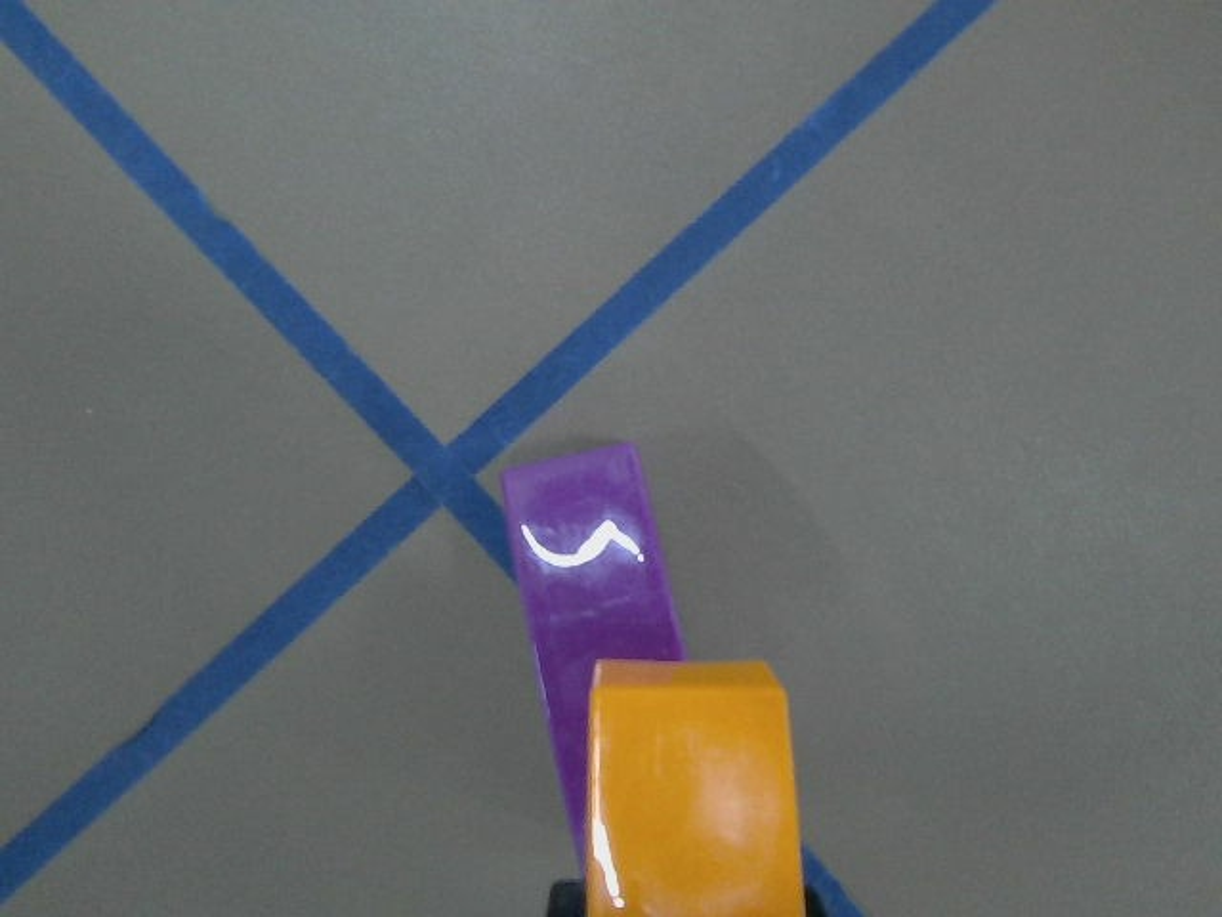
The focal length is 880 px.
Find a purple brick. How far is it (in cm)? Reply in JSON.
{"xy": [594, 574], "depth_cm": 18.4}
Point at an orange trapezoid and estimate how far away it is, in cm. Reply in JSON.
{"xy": [686, 786], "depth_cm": 13.5}
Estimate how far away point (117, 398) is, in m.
0.210
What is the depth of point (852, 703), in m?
0.216
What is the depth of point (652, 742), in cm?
13.7
